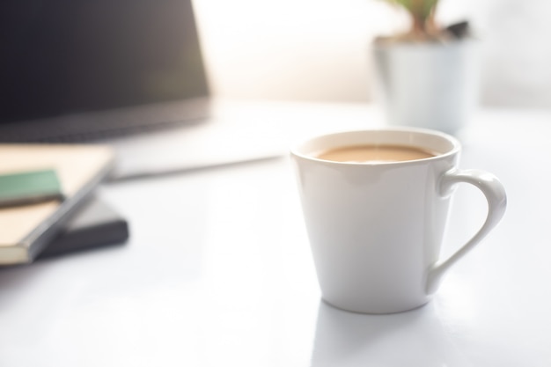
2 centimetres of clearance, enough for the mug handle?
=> No.
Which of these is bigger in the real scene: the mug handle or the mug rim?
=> mug rim
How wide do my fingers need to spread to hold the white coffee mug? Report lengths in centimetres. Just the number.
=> 10.3
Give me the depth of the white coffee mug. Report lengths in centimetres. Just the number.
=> 50.9
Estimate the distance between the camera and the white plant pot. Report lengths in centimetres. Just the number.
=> 82.9
